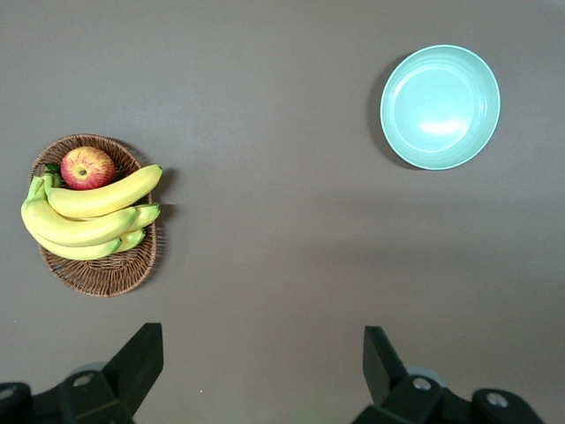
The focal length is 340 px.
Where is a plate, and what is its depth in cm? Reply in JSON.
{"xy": [440, 102], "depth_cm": 57.5}
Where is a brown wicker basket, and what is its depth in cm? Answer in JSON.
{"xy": [115, 274], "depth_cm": 60.8}
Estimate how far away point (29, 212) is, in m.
0.512
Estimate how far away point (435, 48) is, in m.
0.541
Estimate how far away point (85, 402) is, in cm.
9.2
